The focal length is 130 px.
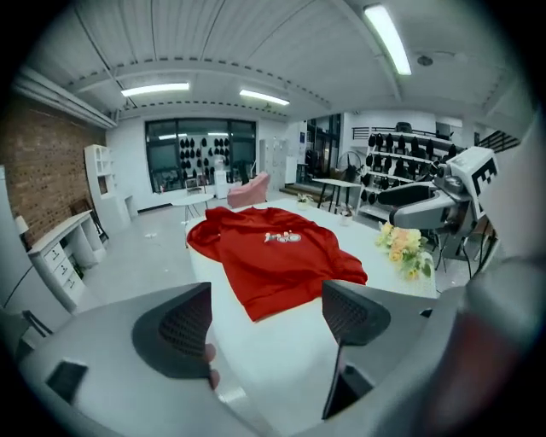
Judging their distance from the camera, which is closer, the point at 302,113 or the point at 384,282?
the point at 384,282

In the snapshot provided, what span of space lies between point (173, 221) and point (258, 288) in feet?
9.289

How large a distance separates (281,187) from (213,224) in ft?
14.962

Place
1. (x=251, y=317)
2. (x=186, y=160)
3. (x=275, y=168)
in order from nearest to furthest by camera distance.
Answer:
(x=251, y=317) < (x=186, y=160) < (x=275, y=168)

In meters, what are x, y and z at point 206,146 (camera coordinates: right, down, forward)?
(-1.992, -2.282, 3.478)

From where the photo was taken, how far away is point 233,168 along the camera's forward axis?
4194 mm

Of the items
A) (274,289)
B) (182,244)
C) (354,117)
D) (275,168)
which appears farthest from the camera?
(354,117)

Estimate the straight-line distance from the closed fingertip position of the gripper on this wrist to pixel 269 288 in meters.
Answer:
0.136

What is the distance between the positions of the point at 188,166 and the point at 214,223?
4.089 metres

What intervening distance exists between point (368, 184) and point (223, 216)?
3.021m

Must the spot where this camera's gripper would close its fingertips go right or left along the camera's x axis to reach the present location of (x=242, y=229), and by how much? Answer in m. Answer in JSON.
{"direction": "left", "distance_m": 0.098}

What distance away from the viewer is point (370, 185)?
2.310 metres

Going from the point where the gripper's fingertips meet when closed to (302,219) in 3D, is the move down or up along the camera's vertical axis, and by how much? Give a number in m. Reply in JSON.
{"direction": "up", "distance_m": 0.051}

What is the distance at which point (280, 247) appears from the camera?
339mm

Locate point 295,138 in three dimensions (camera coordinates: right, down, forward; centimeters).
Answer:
(103.8, -334.0, 477.9)

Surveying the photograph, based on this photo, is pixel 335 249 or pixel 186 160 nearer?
pixel 335 249

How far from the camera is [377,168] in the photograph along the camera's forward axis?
6.889 feet

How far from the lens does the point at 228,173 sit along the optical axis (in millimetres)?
4158

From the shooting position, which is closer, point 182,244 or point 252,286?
point 252,286

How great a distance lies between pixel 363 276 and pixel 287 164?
4.846m

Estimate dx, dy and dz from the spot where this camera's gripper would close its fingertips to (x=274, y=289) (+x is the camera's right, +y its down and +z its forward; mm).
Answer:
(-1, 77, 109)

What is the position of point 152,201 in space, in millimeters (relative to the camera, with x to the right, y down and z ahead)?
(-3389, -495, 2904)

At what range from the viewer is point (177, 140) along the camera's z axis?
2.917 m

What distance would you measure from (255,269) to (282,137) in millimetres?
5336

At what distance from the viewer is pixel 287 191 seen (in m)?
4.405

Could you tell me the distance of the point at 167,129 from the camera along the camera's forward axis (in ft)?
8.645

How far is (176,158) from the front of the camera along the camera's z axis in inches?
121.52
